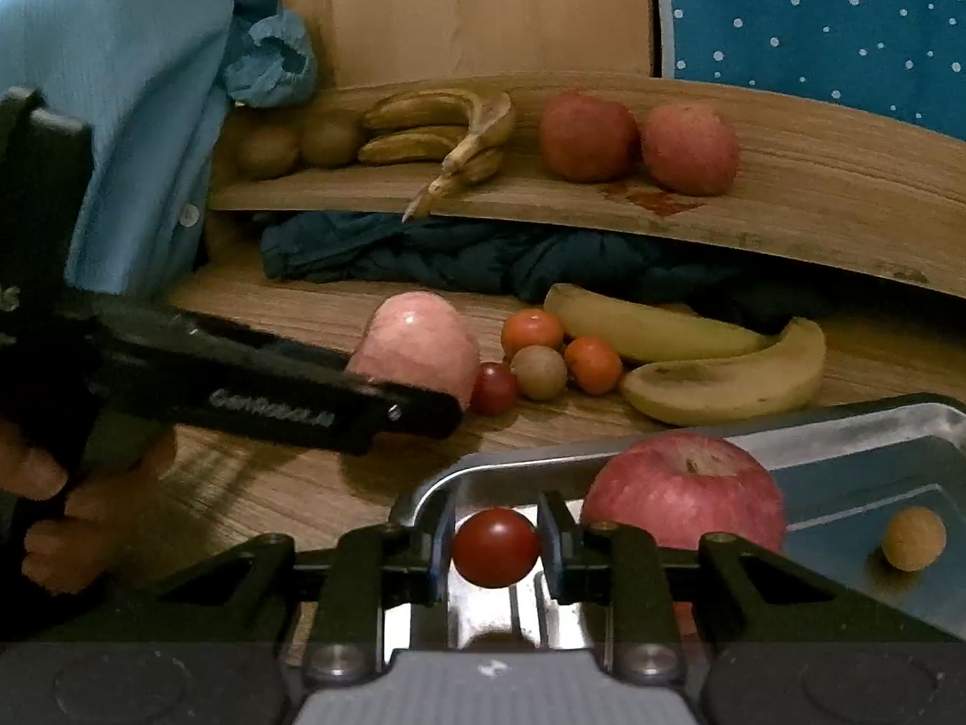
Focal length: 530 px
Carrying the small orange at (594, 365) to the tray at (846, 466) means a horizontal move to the right in the frame.
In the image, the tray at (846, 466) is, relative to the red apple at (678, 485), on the right.
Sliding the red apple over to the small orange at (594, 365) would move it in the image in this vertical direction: up.
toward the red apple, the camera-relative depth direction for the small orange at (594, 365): closer
